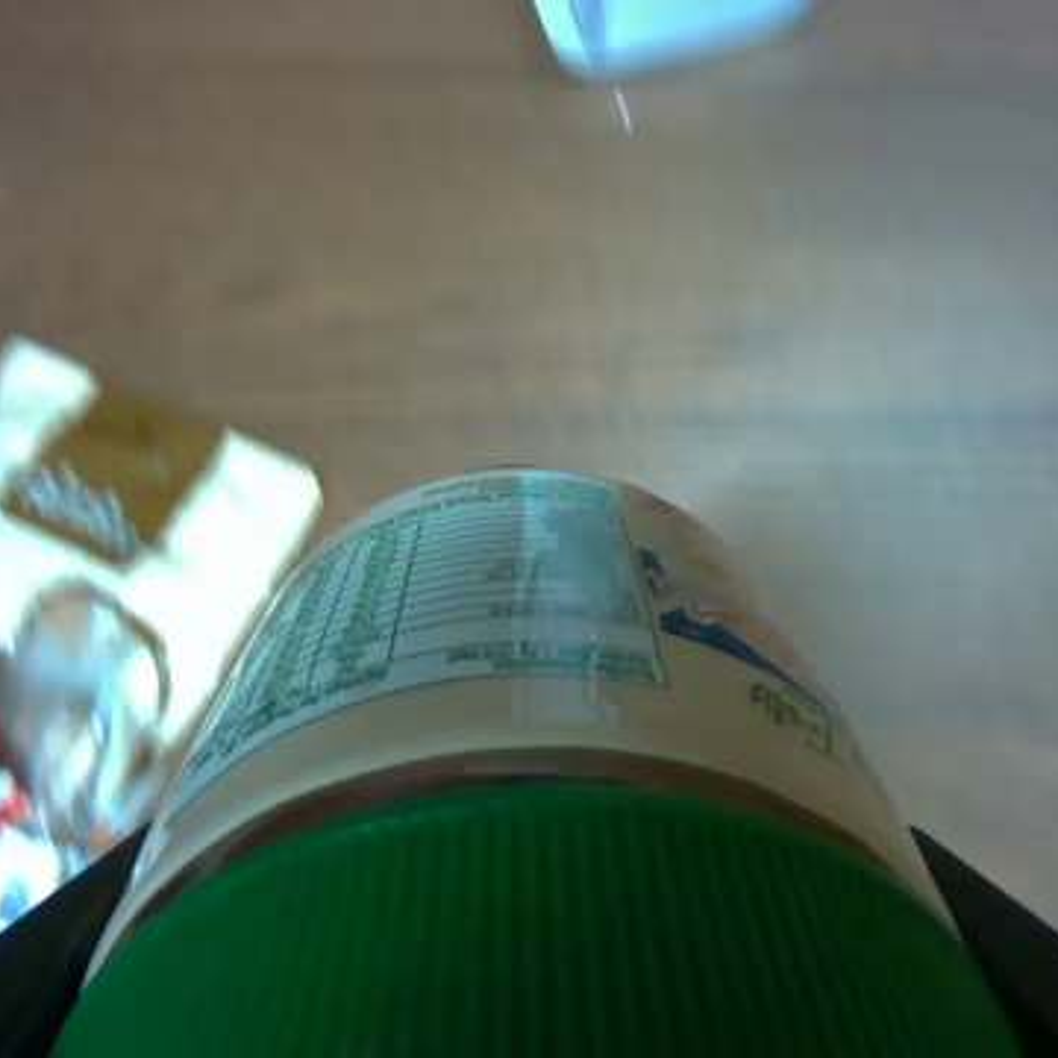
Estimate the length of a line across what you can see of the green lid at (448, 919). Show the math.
True size ≈ 5.3 cm
Edges: (150, 921), (935, 917)
Size in pixels = sqrt((935 - 150)^2 + (921 - 917)^2) = 785 px
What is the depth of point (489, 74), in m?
0.348
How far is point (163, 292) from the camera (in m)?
0.376
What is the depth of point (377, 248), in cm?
35.5
